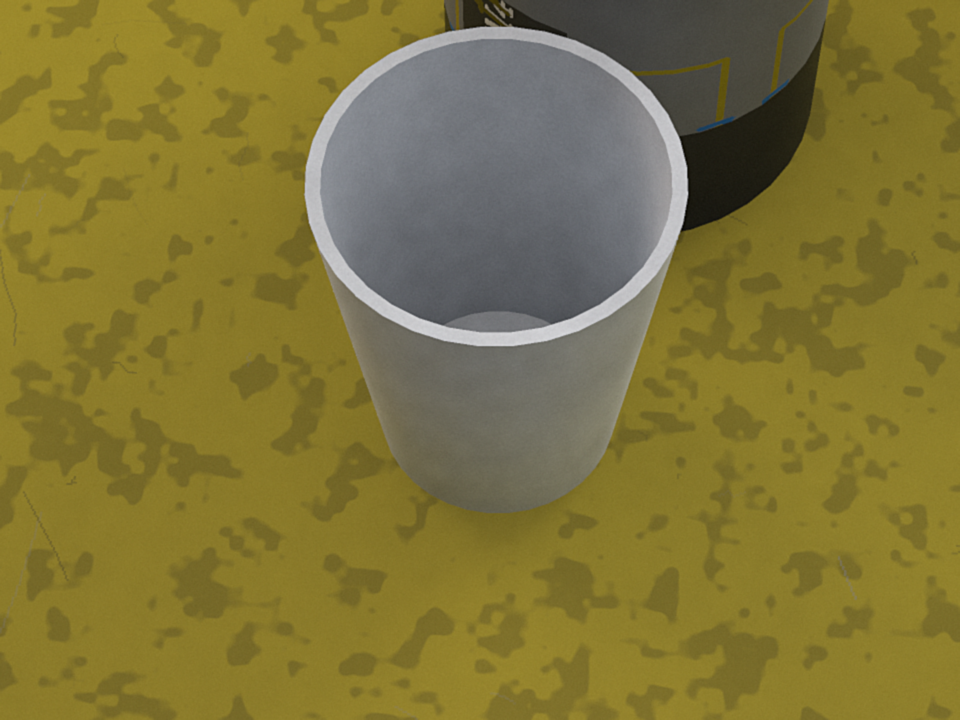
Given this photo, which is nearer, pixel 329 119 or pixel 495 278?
pixel 329 119

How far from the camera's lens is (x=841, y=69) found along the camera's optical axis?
25.96 inches

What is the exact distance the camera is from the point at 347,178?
1.817ft

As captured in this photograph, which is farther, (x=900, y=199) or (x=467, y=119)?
(x=900, y=199)

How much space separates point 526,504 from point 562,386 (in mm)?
63

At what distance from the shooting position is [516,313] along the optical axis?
621 mm

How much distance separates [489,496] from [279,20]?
0.15m

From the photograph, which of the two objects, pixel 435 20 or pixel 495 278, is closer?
pixel 495 278

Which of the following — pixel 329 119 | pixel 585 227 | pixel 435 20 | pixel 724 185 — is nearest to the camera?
pixel 329 119

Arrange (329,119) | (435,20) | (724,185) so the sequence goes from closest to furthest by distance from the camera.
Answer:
(329,119)
(724,185)
(435,20)

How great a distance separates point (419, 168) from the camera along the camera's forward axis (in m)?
0.57

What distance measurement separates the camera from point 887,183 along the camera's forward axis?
25.31 inches

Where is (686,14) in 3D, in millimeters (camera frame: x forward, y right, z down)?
(563, 43, -71)

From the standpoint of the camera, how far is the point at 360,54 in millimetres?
663

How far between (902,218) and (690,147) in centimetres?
6.2

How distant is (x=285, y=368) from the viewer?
2.032ft

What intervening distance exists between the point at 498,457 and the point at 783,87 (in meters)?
0.11

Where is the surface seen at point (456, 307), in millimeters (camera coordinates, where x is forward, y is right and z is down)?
(618, -5, -12)

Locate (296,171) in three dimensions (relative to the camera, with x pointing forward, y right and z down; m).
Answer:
(0.646, -0.043, -0.045)

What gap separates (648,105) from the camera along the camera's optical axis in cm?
54.2

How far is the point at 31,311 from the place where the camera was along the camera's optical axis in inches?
24.71

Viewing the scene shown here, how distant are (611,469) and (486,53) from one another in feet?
0.34

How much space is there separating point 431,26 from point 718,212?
0.289 ft
